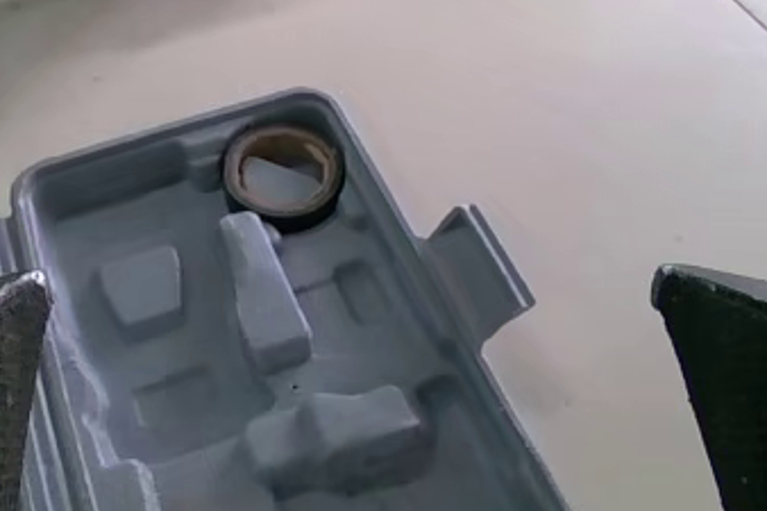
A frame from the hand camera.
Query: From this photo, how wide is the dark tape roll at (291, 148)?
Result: around 4.1 cm
